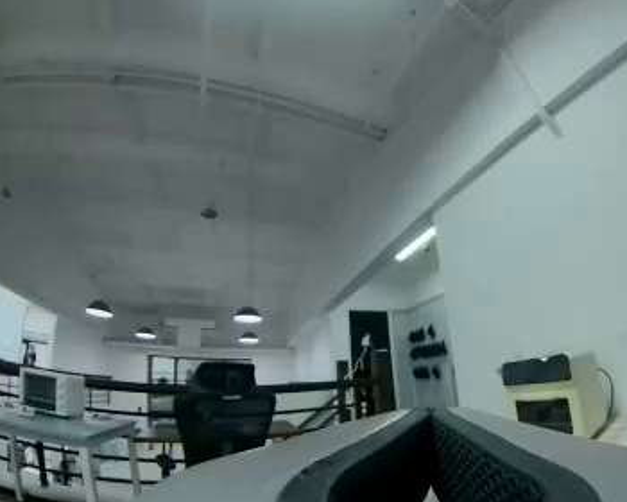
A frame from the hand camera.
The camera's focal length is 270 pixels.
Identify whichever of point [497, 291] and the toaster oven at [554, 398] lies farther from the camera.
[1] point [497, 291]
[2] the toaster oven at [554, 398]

1

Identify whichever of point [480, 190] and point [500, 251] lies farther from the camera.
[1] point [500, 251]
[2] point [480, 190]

2

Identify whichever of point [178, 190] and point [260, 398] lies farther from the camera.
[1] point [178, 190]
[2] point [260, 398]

1

